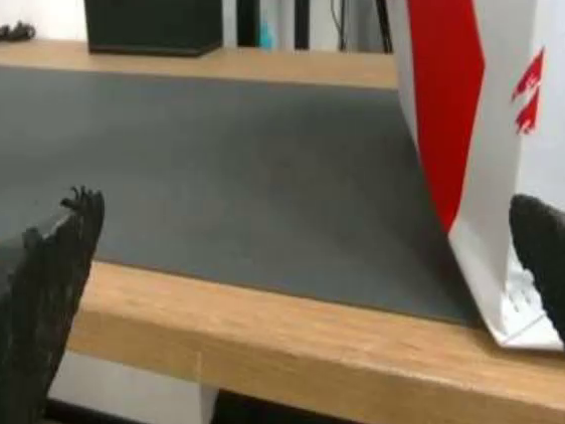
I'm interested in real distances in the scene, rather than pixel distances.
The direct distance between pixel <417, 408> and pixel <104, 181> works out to 25.9cm.
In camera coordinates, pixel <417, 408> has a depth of 19.9cm.
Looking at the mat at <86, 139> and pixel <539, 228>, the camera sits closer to pixel <539, 228>.
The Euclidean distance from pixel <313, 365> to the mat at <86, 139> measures 31.8cm.
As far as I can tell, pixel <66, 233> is 10.4cm from the camera.
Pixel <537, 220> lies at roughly 11.4cm from the camera.
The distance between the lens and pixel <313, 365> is 20.7cm.
